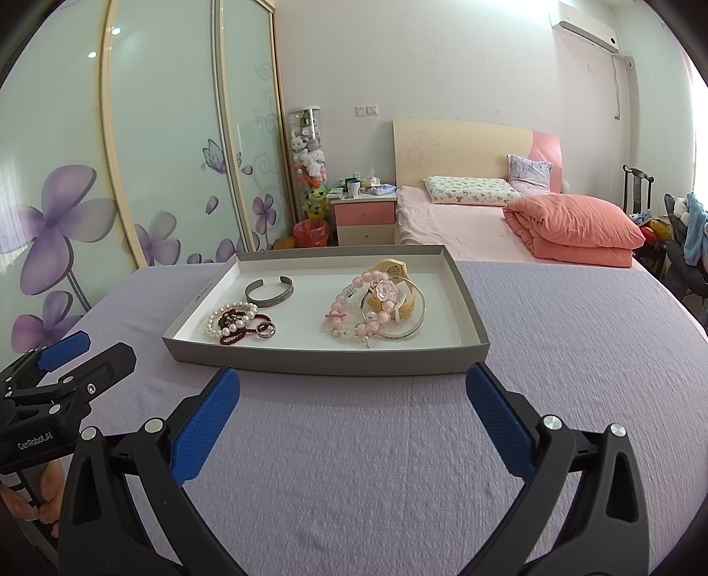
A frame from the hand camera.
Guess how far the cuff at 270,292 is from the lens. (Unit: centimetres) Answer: From where the picture was taken, the cuff at 270,292 is about 36.3 centimetres away.
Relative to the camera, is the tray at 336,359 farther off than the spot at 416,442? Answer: Yes
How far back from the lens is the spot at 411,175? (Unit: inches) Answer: The spot at 411,175 appears at a camera distance of 78.2 inches.
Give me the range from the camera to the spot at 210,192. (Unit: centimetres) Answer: Along the camera's viewing axis, the spot at 210,192 is 118.6 centimetres out.
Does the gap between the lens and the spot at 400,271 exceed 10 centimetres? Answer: Yes
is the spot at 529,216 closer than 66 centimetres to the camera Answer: No
